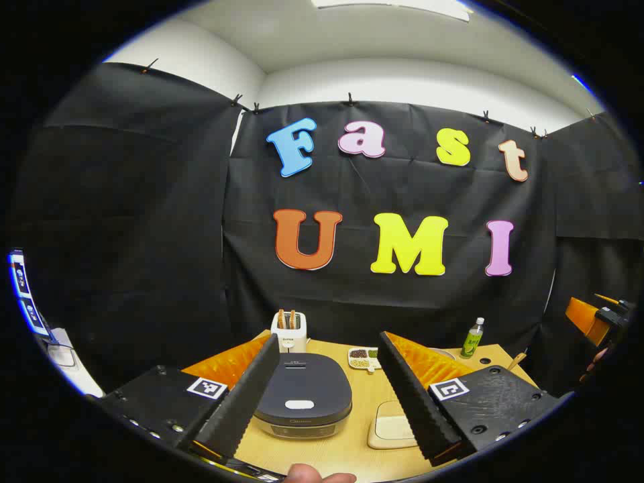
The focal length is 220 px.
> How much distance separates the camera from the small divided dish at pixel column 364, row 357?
About 0.692m
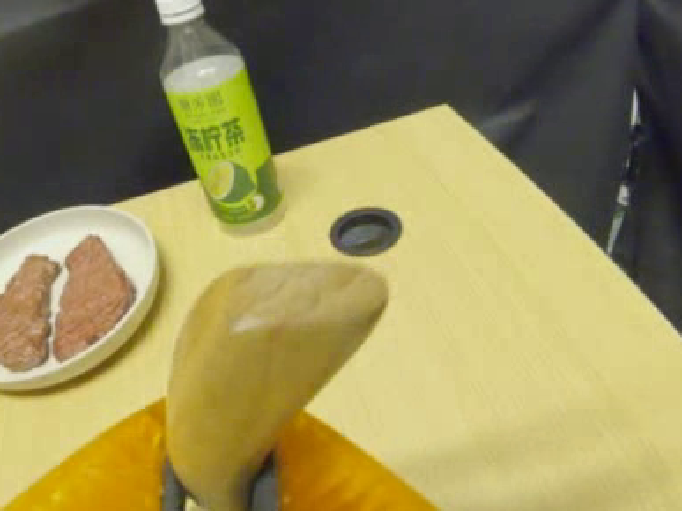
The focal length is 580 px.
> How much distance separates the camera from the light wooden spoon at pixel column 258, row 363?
About 0.085m
